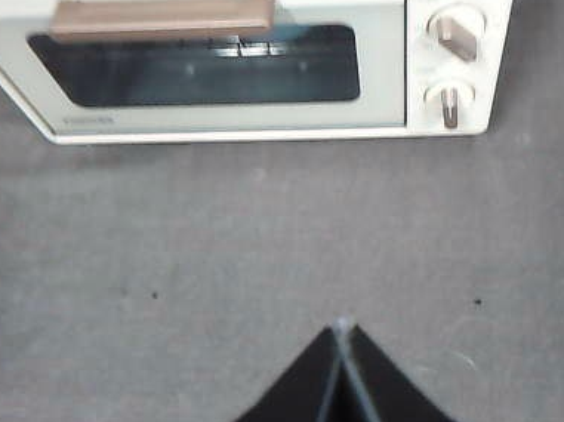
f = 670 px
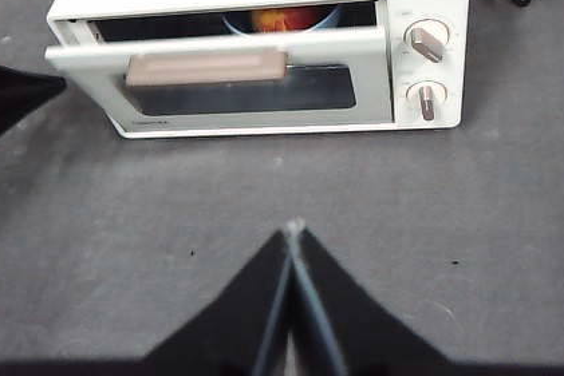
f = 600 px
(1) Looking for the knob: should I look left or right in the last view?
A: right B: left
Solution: A: right
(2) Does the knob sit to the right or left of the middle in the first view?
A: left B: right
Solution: B: right
